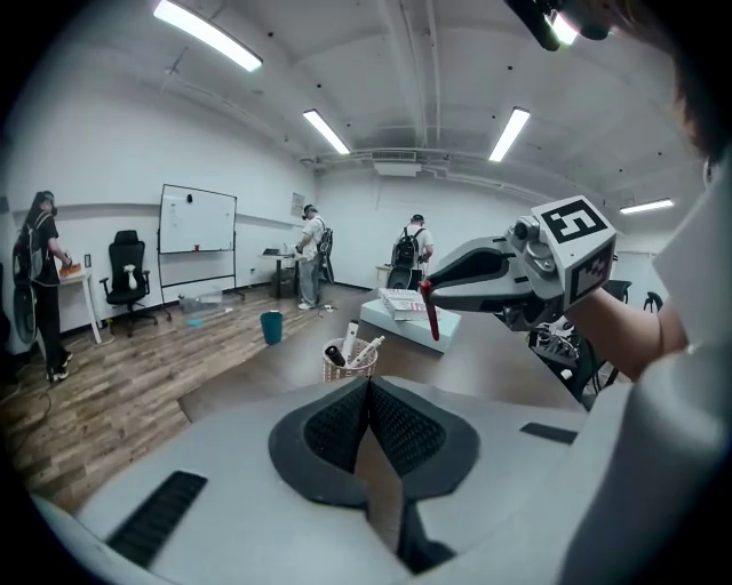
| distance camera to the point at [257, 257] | 311 centimeters |
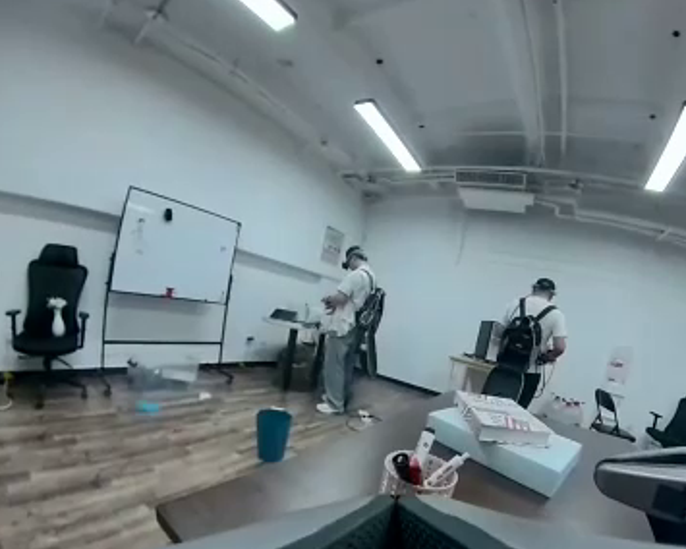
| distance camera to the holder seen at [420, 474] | 24 centimeters |
